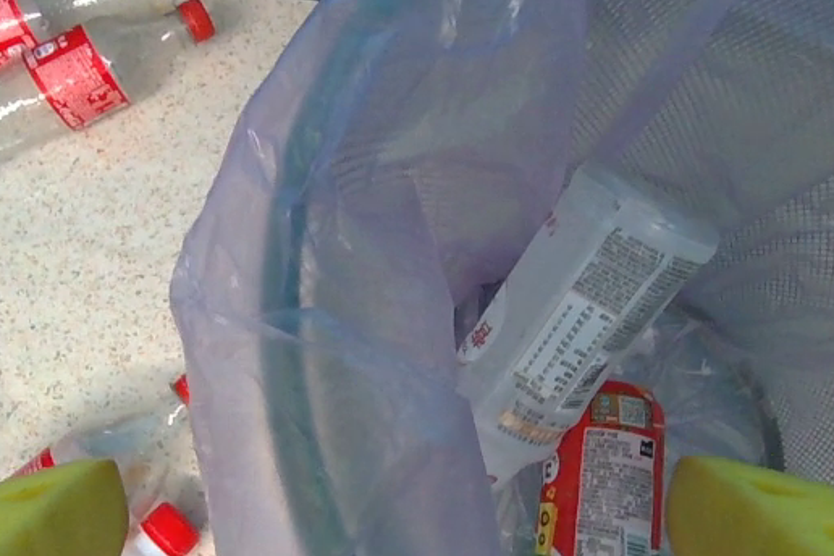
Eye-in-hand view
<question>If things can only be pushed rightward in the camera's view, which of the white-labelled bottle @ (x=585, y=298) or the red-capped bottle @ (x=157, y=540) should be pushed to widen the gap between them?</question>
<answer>The white-labelled bottle</answer>
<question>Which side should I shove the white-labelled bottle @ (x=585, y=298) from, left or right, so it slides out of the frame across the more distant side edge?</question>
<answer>Right</answer>
